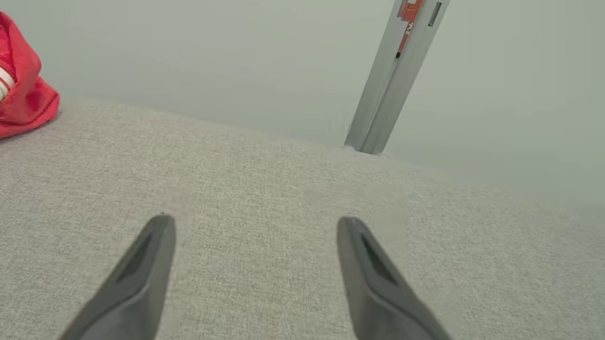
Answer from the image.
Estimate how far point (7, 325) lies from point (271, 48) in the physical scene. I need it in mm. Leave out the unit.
587
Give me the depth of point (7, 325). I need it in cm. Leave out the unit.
17.0
